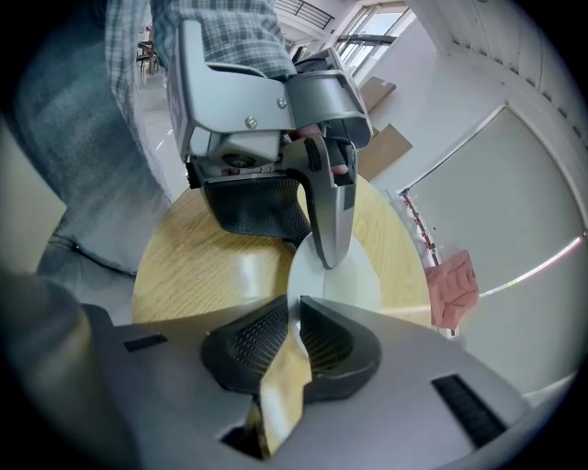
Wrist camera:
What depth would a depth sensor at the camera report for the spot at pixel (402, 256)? roughly 0.276 m
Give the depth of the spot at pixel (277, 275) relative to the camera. roughly 0.128 m
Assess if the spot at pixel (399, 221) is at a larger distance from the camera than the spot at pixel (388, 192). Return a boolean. false
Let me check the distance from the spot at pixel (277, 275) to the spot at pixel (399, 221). roughly 0.397 m
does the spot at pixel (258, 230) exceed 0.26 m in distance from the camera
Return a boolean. false
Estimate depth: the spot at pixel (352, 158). roughly 0.104 m
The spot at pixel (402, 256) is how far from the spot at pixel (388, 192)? roughly 1.967 m
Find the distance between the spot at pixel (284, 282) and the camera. roughly 0.128 m
